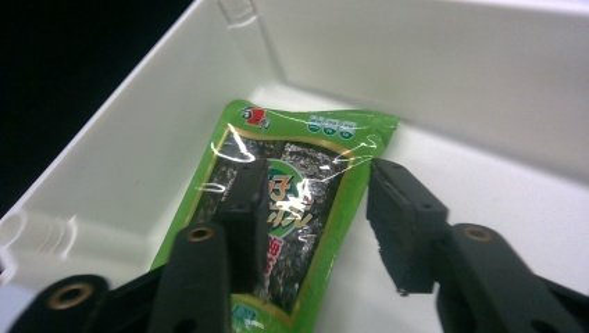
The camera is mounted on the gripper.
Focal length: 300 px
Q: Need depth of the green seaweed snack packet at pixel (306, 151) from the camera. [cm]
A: 17
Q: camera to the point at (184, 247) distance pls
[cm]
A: 7
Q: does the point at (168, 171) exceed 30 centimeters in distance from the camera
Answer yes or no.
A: No
